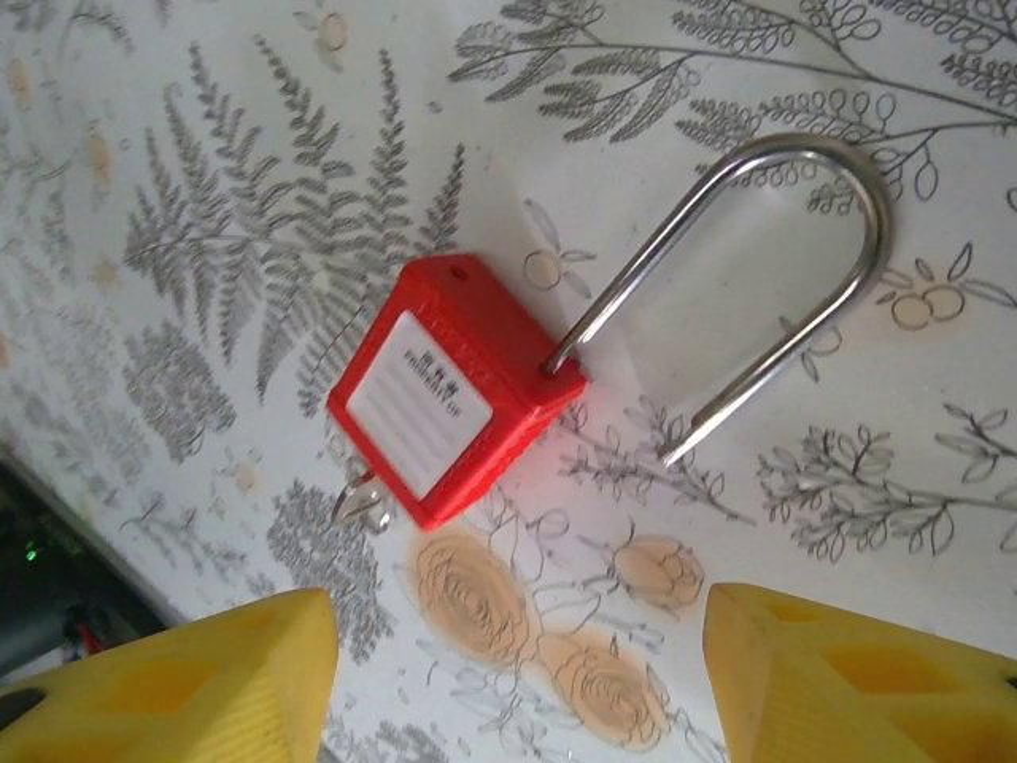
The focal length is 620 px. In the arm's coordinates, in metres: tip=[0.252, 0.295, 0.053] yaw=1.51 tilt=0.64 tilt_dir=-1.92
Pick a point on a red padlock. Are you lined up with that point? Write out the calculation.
Red padlock: at (450, 414)
Going straight down, the gripper lands at: (636, 510)
Offset right in the image ≈ -0.029 m
Offset up in the image ≈ 0.021 m
Image right, in the arm's axes = (cos(yaw), sin(yaw)) = (cos(1.51), sin(1.51)) = (0.061, 0.998)
Image up, in the arm's axes = (-sin(yaw), cos(yaw)) = (-0.998, 0.061)
Move = offset right × image right + offset up × image up = -0.029 × (0.061, 0.998) + 0.021 × (-0.998, 0.061) = (-0.023, -0.028) m
Goal = tip + move = (0.252, 0.295) + (-0.023, -0.028) = (0.229, 0.267) m
Distance to move = √((-0.023)² + (-0.028)²) = 0.036 m
Lined up (within 0.02 m)? 0.036 ≥ 0.02, so no
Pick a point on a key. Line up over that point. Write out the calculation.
Key: at (361, 506)
Going straight down, the gripper lands at: (636, 510)
Offset right in the image ≈ -0.083 m
Offset up in the image ≈ -0.022 m
Image right, in the arm's axes = (cos(yaw), sin(yaw)) = (cos(1.51), sin(1.51)) = (0.061, 0.998)
Image up, in the arm's axes = (-sin(yaw), cos(yaw)) = (-0.998, 0.061)
Move = offset right × image right + offset up × image up = -0.083 × (0.061, 0.998) + (-0.022) × (-0.998, 0.061) = (0.017, -0.084) m
Goal = tip + move = (0.252, 0.295) + (0.017, -0.084) = (0.269, 0.211) m
Distance to move = √(0.017² + (-0.084)²) = 0.086 m
Lined up to begin with (within 0.02 m)? 0.086 ≥ 0.02, so no
